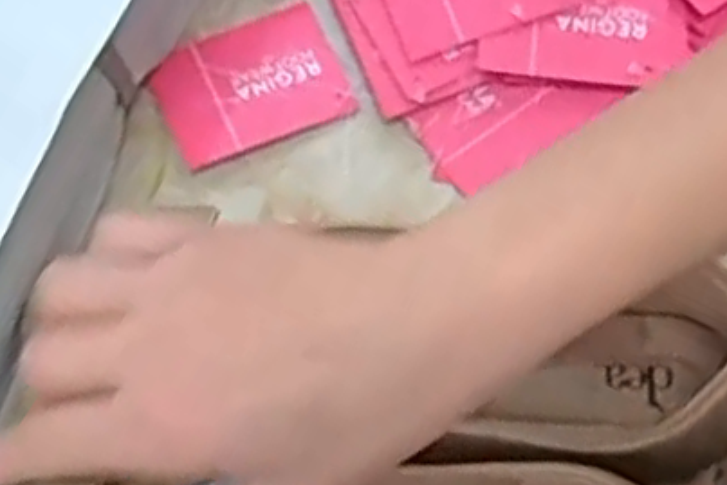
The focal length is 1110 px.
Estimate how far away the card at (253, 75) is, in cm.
44.0
